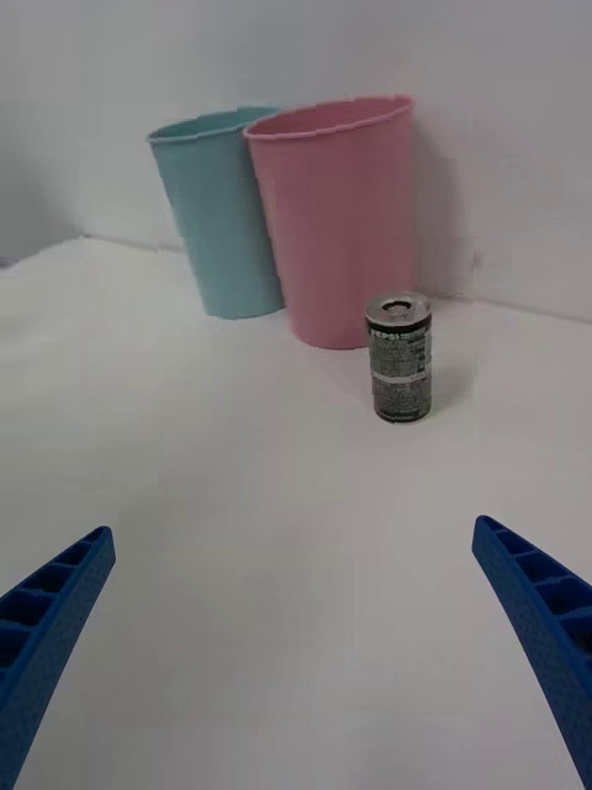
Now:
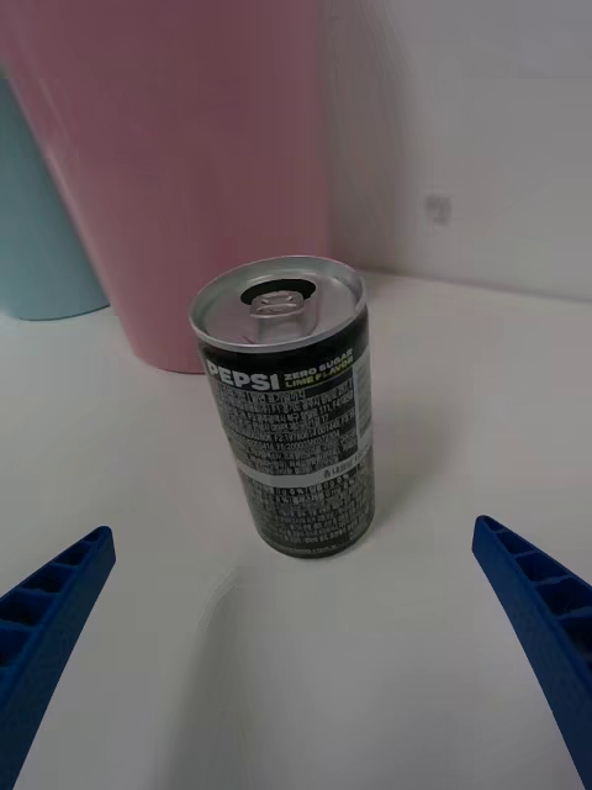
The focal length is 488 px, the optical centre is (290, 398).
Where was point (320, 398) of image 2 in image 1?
[412, 344]
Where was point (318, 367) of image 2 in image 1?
[412, 332]
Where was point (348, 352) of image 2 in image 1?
[423, 328]
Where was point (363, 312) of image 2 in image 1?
[430, 314]
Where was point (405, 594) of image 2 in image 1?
[442, 435]
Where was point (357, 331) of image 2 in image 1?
[427, 320]
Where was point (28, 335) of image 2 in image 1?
[232, 325]
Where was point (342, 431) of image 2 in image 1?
[419, 359]
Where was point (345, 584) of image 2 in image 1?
[417, 431]
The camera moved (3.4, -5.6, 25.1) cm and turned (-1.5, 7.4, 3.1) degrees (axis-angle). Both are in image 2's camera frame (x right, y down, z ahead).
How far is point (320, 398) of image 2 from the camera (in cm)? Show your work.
Match in image 1: (412, 344)
Lens distortion: small
With the camera's turn undone = (412, 344) rotated by (1.5, -7.4, -3.1) degrees = (344, 328)
Shift in y = 328 − 398 = -70 px
Pixels from centre = 328 − 398 = -70 px
Depth = (focal length × move down − pixels from centre × move ahead) ÷ shift = (488 × (-5.6) − (-70) × 25.1) ÷ (-70) = (-2732.8 − (-1757)) ÷ (-70) = -975.8 ÷ (-70) = 13.9 cm
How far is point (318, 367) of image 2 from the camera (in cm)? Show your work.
Match in image 1: (412, 332)
Lens distortion: small
With the camera's turn undone = (412, 332) rotated by (1.5, -7.4, -3.1) degrees = (343, 316)
Shift in y = 316 − 367 = -51 px
Pixels from centre = 316 − 398 = -82 px
Depth = (focal length × move down − pixels from centre × move ahead) ÷ shift = (488 × (-5.6) − (-82) × 25.1) ÷ (-51) = (-2732.8 − (-2058.2)) ÷ (-51) = -674.6 ÷ (-51) = 13.2 cm
